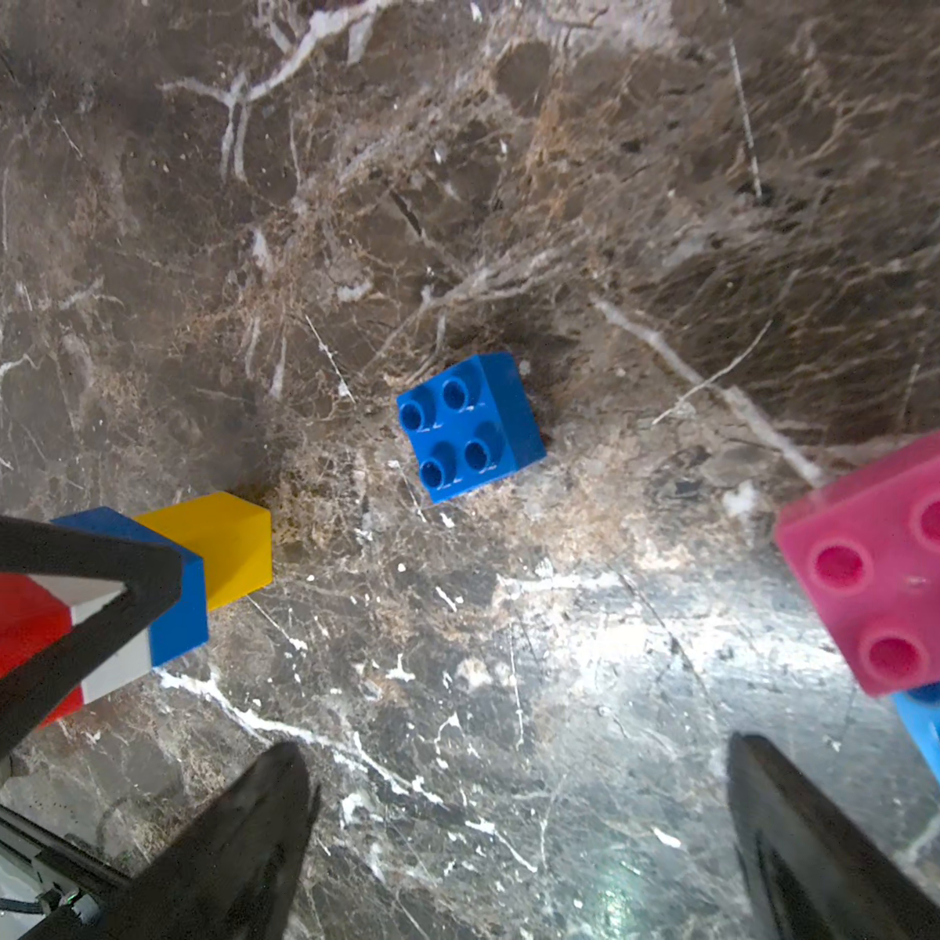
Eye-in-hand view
- To push the red lego block @ (925, 579) toward the studded blue brick @ (466, 416), should I put my hand on the left or right side of the red lego block @ (925, 579), as seen from the camera?
1) left
2) right
- 2
- Cutting a taut straight cable from the camera to each object, which object, the red lego block @ (925, 579) or the studded blue brick @ (466, 416), gets the longer cable?
1) the red lego block
2) the studded blue brick
- 2
- Tap the red lego block @ (925, 579) on its side nearest the studded blue brick @ (466, 416). Does it scoot left or right as the camera sees it?
1) right
2) left
- 1
- In a depth map coloured red for near and blue for far, would the studded blue brick @ (466, 416) be bluer than the red lego block @ (925, 579)?
1) no
2) yes
- 2
